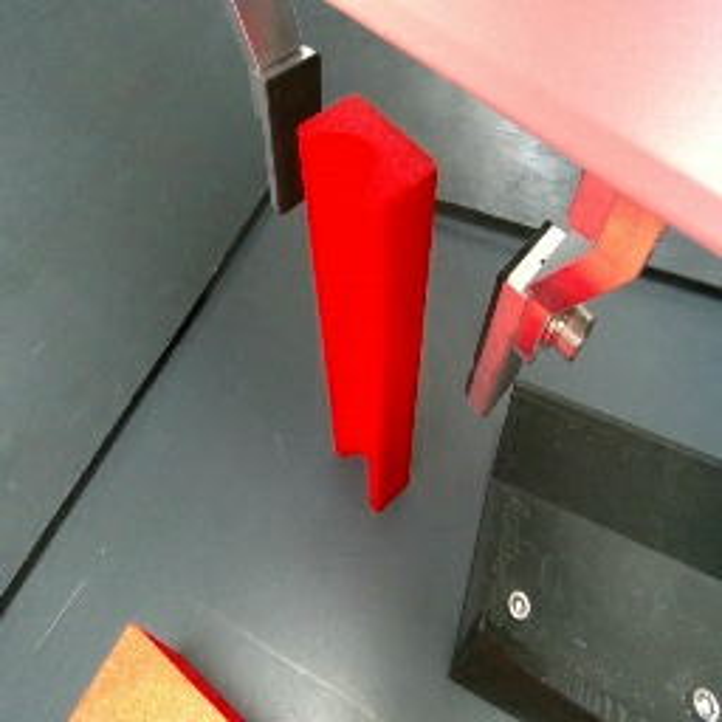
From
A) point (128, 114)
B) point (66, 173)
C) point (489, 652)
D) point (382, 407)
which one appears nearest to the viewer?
point (489, 652)

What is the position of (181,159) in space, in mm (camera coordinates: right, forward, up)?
(-118, 302, 106)

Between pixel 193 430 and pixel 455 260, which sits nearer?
pixel 193 430

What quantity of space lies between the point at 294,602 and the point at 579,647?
0.430 ft

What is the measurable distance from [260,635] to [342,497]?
0.07m

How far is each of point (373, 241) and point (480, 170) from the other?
22.8cm

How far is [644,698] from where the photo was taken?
7.26 inches

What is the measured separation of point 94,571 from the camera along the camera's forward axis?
22.8 cm

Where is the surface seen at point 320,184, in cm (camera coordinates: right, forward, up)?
(-1.0, 13.9, 4.2)

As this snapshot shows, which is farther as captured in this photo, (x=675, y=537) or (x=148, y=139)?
(x=148, y=139)

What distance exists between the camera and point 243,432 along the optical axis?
26.1 cm

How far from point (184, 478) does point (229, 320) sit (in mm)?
88

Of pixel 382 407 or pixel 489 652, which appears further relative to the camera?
pixel 382 407

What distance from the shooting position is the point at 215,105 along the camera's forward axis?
1.064 feet

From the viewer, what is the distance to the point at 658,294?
29.0 cm

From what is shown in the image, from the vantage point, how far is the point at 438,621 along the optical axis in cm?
20.9

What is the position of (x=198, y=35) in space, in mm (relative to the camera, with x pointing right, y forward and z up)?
(-113, 320, 181)

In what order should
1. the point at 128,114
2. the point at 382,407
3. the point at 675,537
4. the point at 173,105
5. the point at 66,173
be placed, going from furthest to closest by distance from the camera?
1. the point at 173,105
2. the point at 128,114
3. the point at 66,173
4. the point at 675,537
5. the point at 382,407

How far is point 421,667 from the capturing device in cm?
20.1

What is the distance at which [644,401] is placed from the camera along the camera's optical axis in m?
0.26

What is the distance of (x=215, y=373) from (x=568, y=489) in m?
0.21

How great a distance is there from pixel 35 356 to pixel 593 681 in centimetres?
29.8

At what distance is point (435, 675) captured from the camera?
0.652 ft
